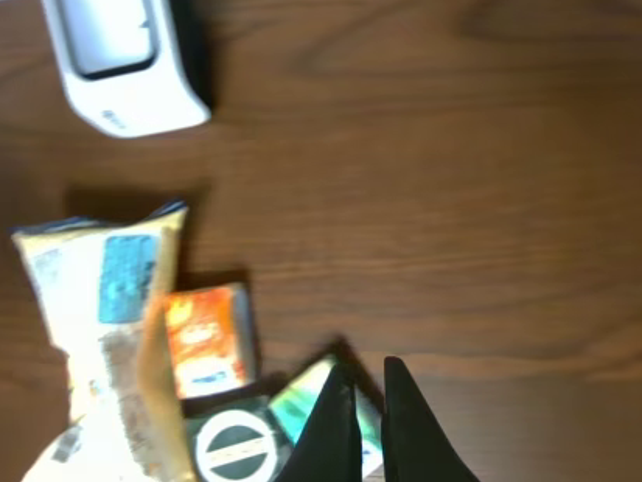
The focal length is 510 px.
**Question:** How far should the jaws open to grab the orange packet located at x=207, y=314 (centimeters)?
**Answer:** 5.5 centimeters

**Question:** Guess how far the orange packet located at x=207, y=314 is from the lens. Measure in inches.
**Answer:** 13.9 inches

